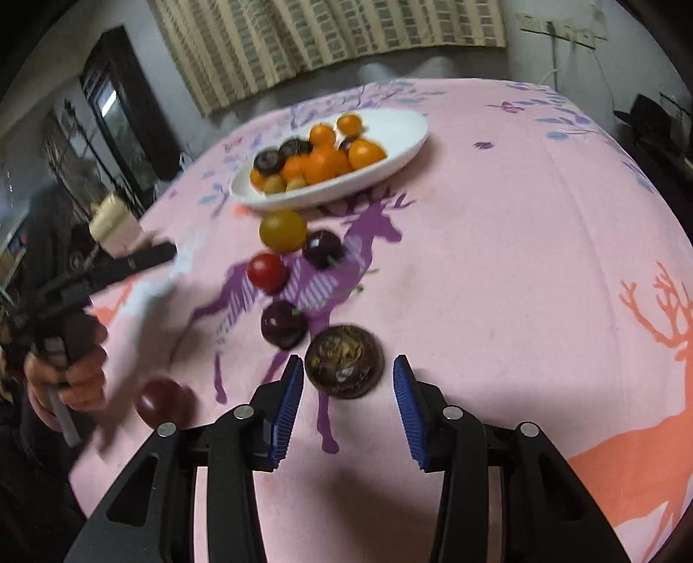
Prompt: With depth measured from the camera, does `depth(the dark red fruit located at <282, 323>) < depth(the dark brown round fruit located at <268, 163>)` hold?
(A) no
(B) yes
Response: B

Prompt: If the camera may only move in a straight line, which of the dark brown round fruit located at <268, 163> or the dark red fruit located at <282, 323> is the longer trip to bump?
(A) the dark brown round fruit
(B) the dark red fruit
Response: A

